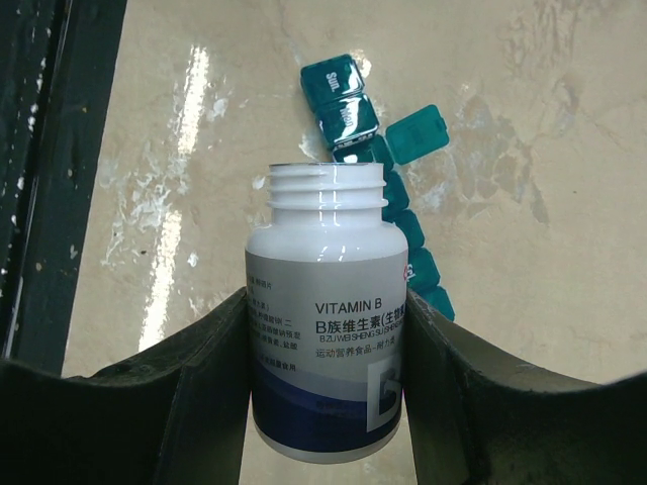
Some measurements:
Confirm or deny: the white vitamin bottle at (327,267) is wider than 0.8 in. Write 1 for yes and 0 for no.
1
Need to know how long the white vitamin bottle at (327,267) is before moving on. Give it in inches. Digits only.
3.3
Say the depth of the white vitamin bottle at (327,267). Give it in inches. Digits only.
4.0
